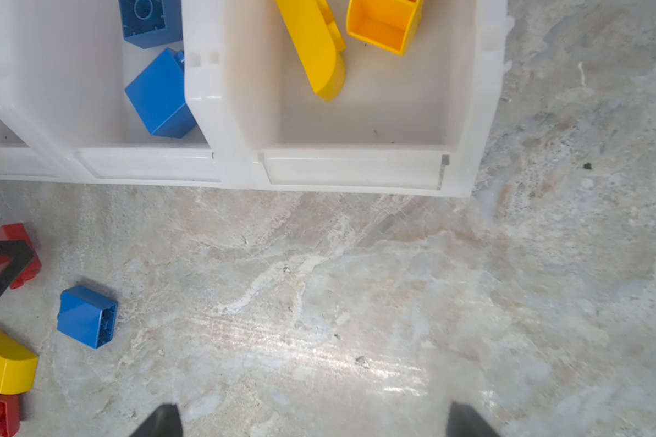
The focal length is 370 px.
<question>To tow the blue brick at pixel <156, 89> toward the nearer side edge of the picture, do you pull it right?
A) yes
B) no</question>
<answer>B</answer>
<question>Suppose a toy car drives from the blue brick at pixel <156, 89> straight to the photo's left side. Does it have to cross the middle of the photo?
A) no
B) yes</question>
<answer>A</answer>
